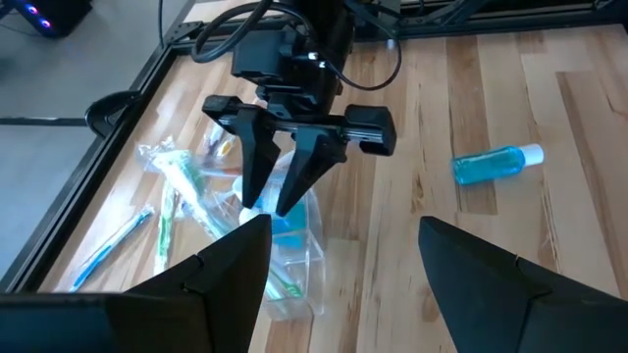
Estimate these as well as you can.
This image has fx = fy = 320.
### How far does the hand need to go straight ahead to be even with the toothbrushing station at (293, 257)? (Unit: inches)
around 7.0 inches

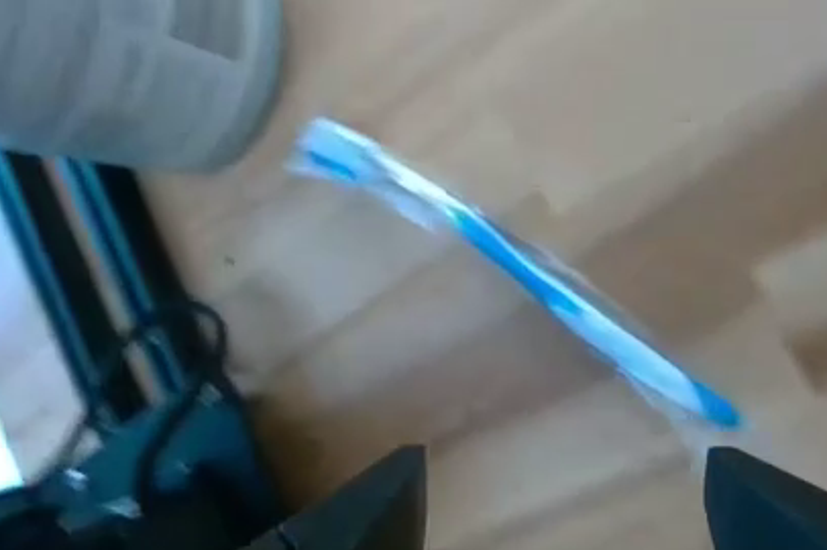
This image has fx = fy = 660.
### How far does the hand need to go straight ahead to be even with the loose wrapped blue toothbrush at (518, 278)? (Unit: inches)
around 5.3 inches

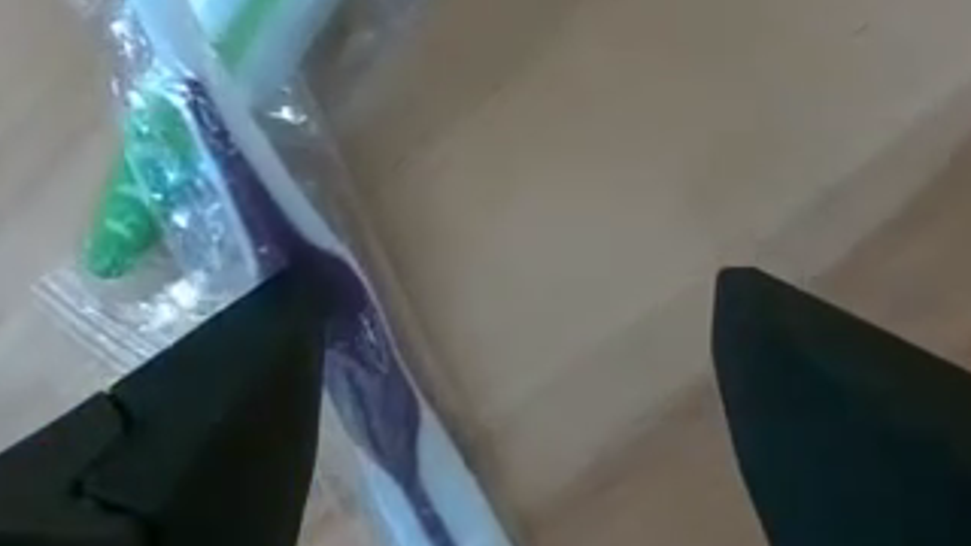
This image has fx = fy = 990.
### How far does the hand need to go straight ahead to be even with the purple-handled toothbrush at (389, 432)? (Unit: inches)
around 0.6 inches

